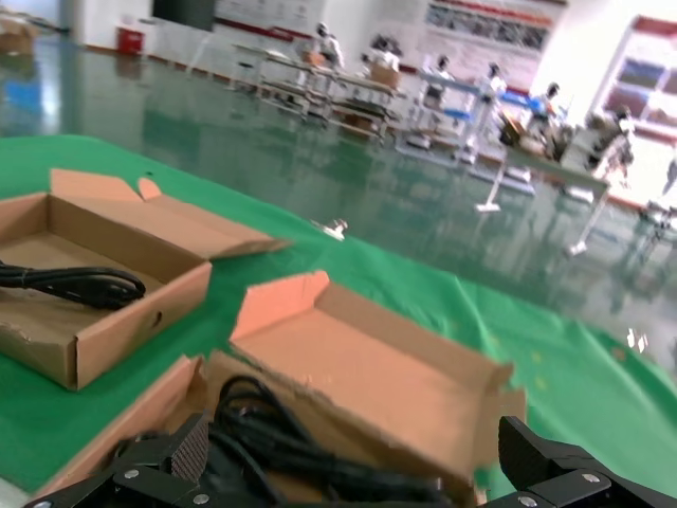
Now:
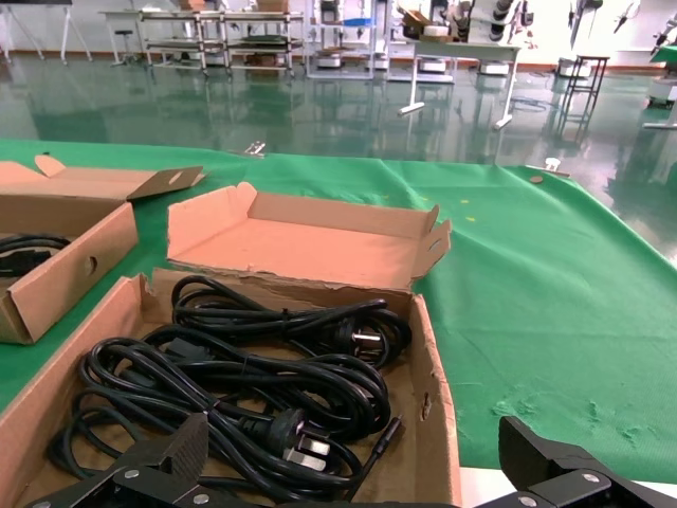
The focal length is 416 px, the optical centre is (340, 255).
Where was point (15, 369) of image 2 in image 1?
[50, 418]
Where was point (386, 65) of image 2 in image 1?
[472, 159]
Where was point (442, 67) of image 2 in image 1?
[526, 176]
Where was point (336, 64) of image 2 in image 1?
[425, 145]
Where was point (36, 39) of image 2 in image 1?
[173, 52]
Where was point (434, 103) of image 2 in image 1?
[509, 208]
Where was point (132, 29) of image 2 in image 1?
[253, 64]
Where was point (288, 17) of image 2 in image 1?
[393, 92]
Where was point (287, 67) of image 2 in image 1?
[378, 134]
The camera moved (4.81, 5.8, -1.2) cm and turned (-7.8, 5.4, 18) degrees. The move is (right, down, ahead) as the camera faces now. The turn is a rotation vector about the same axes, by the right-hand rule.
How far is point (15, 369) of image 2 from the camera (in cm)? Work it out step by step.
Same point in image 1: (50, 418)
Lens distortion: small
Corrected for the turn = (50, 418) rotated by (7.8, -5.4, -18) degrees = (66, 451)
Shift in y = 451 - 369 = 82 px
Pixels from centre = 451 - 255 = 196 px
Depth = (focal length · move down - pixels from centre · move ahead) / shift = (416 · 5.8 - 196 · (-1.2)) / 82 = (2412.8 - (-235.2)) / 82 = 2648 / 82 = 32.3 cm
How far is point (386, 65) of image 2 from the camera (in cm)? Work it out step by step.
Same point in image 1: (472, 159)
Lens distortion: small
Corrected for the turn = (472, 159) rotated by (7.8, -5.4, -18) degrees = (390, 69)
Shift in x = 390 - 386 = 4 px, too small to triangulate
Depth by eye ≈ 431.8 cm
